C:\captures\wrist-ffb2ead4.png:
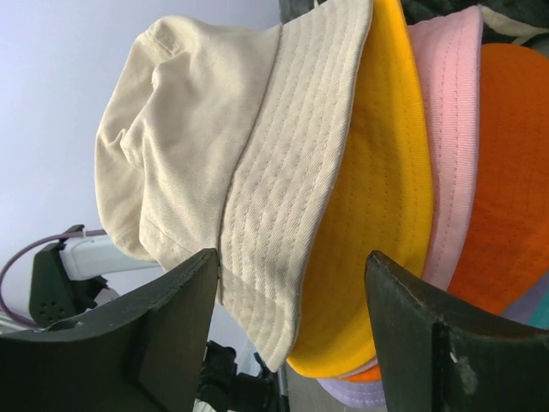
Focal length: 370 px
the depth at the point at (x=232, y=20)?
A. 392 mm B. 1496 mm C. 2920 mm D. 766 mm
D. 766 mm
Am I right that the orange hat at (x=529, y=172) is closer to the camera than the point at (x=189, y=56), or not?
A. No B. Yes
B. Yes
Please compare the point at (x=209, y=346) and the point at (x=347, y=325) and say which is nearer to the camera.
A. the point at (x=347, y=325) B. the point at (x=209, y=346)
A. the point at (x=347, y=325)
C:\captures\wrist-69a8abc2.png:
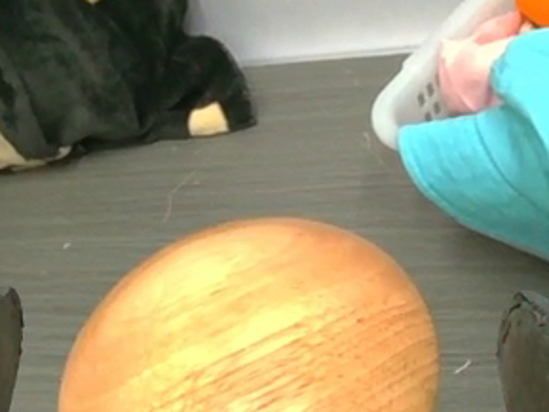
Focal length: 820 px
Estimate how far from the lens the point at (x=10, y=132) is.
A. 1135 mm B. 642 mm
B. 642 mm
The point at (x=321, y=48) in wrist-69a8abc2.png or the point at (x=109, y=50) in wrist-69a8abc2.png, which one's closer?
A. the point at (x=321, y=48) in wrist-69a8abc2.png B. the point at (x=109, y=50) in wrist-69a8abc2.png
B. the point at (x=109, y=50) in wrist-69a8abc2.png
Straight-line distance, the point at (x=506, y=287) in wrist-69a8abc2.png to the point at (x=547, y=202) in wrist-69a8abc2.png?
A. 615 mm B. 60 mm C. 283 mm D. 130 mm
D. 130 mm
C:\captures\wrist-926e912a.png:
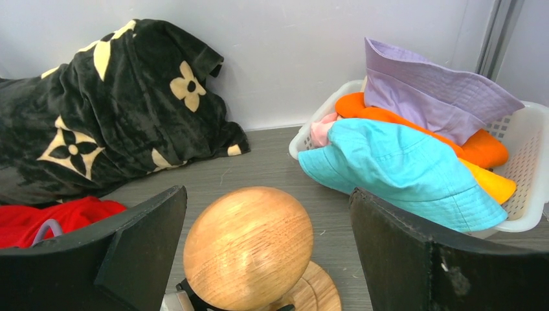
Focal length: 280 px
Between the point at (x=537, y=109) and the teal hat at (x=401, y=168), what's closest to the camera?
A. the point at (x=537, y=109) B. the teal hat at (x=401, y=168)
B. the teal hat at (x=401, y=168)
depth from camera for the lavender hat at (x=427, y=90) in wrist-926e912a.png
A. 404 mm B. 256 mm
A. 404 mm
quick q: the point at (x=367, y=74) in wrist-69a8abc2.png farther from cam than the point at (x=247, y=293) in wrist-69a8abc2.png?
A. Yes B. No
A. Yes
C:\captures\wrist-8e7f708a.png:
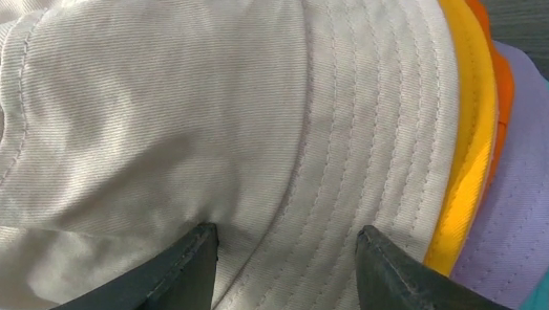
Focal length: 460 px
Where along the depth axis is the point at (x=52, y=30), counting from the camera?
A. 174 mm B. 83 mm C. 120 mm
C. 120 mm
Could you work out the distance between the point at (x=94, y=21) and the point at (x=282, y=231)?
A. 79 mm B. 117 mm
A. 79 mm
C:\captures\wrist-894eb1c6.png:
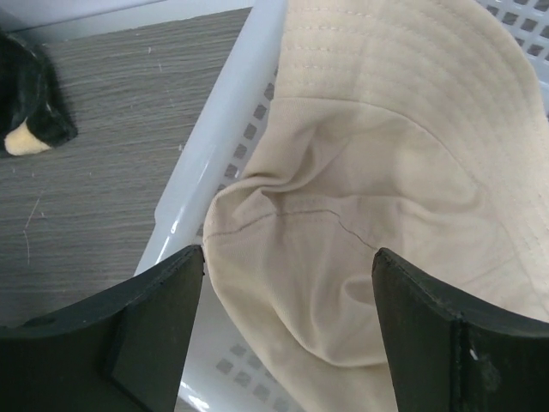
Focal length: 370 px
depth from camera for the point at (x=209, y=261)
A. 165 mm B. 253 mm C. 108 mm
A. 165 mm
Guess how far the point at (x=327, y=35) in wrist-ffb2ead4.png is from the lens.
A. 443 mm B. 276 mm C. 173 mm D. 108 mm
C. 173 mm
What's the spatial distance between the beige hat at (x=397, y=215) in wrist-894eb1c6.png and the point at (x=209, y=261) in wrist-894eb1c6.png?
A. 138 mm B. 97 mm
B. 97 mm
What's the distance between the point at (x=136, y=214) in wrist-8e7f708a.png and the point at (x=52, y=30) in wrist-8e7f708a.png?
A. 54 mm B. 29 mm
A. 54 mm
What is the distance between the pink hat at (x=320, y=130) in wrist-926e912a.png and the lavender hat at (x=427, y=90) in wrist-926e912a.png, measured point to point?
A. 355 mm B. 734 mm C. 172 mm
C. 172 mm
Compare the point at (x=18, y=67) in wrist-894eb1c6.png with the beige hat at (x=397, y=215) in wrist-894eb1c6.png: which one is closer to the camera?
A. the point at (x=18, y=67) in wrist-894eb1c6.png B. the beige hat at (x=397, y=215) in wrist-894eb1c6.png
B. the beige hat at (x=397, y=215) in wrist-894eb1c6.png
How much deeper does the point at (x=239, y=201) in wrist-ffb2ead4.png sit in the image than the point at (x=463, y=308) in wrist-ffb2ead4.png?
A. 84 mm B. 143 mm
A. 84 mm
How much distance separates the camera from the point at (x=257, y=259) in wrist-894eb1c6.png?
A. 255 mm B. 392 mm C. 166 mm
C. 166 mm
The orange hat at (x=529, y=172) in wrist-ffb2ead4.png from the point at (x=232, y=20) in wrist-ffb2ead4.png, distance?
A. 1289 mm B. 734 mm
B. 734 mm
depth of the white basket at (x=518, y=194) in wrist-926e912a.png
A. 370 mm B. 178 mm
A. 370 mm
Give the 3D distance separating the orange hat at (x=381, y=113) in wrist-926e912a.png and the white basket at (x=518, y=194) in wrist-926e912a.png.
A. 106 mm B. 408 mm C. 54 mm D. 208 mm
D. 208 mm
